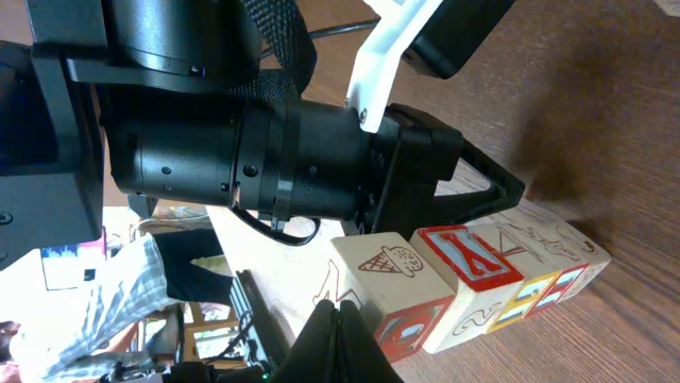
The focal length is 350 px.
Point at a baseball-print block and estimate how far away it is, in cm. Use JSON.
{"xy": [478, 272], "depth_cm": 11.8}
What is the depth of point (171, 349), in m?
1.766
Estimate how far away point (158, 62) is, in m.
0.107
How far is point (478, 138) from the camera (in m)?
0.232
